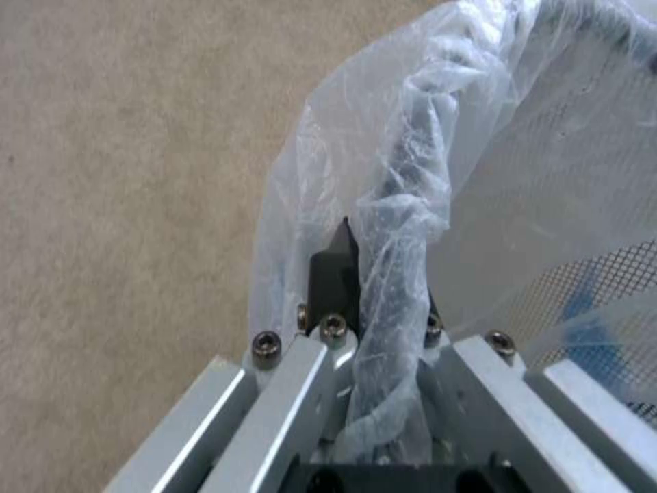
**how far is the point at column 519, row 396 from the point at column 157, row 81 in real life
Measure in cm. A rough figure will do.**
57 cm.

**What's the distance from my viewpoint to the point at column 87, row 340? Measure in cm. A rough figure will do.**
37 cm.

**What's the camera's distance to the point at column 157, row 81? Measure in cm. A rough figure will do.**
50 cm.

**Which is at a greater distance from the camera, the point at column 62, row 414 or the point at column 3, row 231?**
The point at column 3, row 231.

